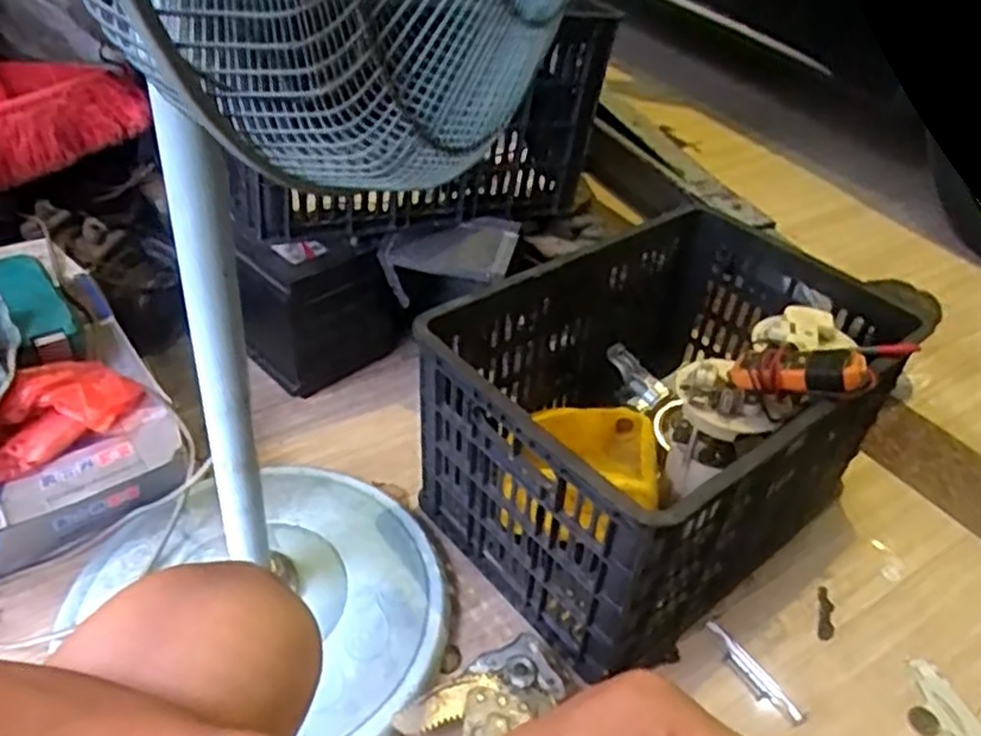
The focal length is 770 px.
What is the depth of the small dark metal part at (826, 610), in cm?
88.7
